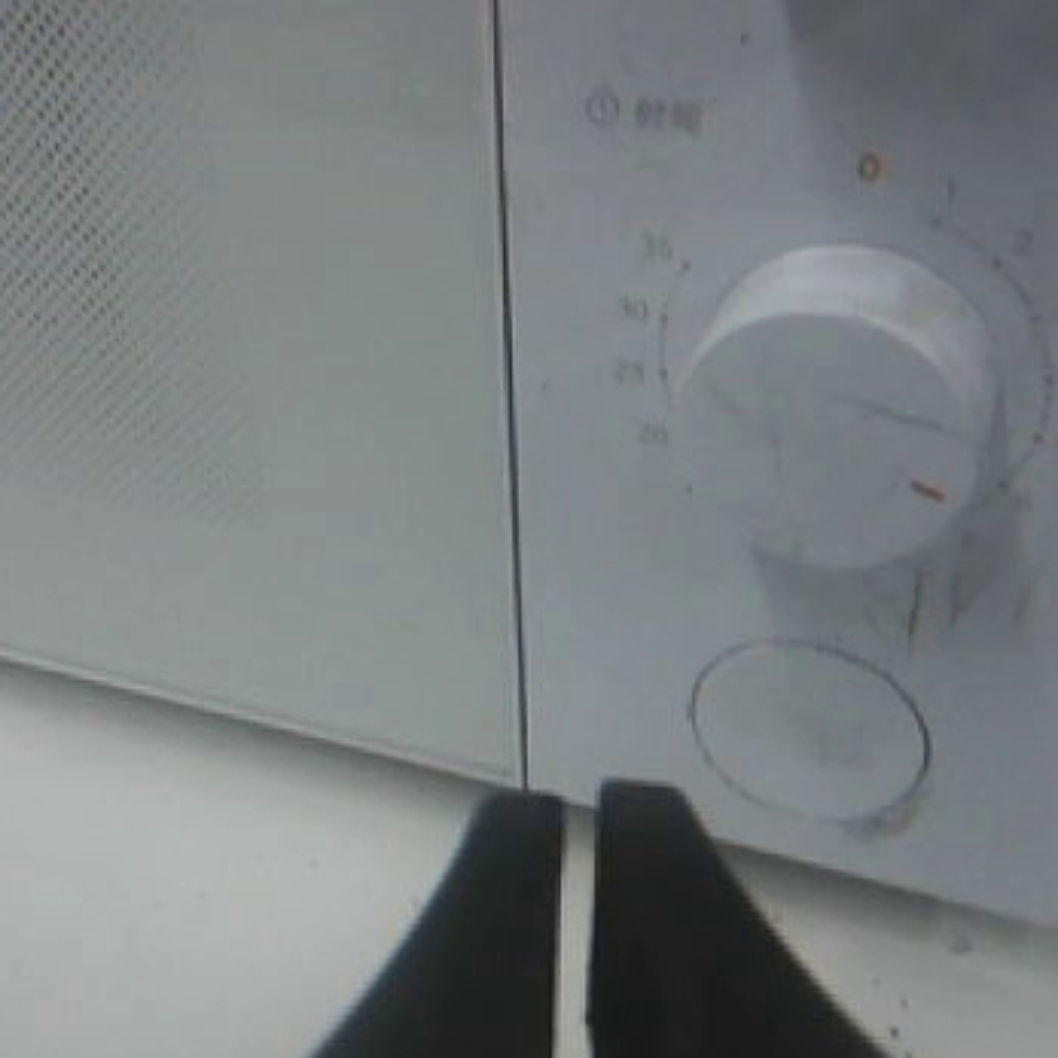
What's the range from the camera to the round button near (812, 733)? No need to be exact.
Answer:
23 cm.
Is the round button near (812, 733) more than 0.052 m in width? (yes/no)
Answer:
No.
